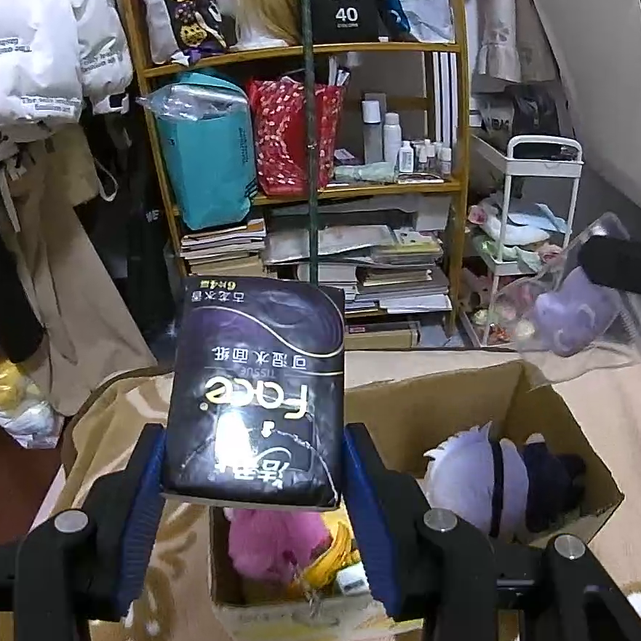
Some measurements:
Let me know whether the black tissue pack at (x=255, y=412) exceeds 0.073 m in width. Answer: no
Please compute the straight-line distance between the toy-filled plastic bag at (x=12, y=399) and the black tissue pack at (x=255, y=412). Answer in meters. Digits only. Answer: 1.009
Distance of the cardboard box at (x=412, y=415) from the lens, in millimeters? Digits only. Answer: 312
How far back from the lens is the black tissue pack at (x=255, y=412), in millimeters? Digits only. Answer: 111
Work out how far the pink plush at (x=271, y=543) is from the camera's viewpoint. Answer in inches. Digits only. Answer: 8.0
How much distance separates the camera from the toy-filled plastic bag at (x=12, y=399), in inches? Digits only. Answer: 36.6
